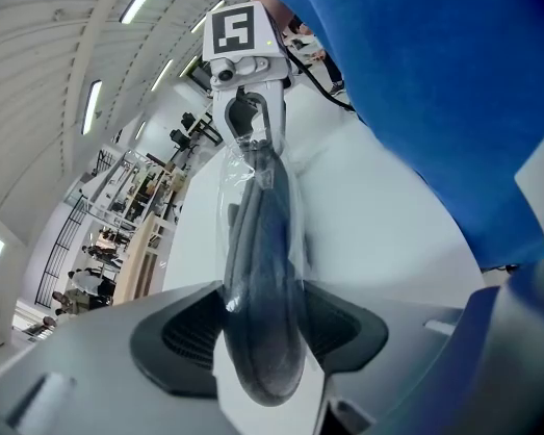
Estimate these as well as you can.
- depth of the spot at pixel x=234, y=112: 19.5 cm
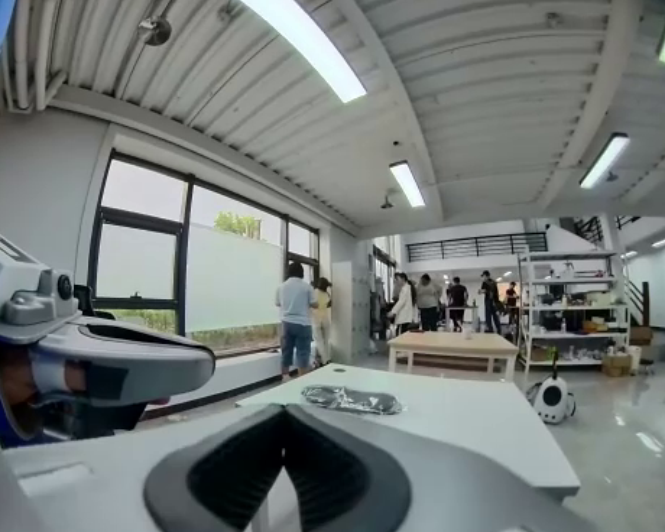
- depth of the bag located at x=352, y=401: 55.8 cm
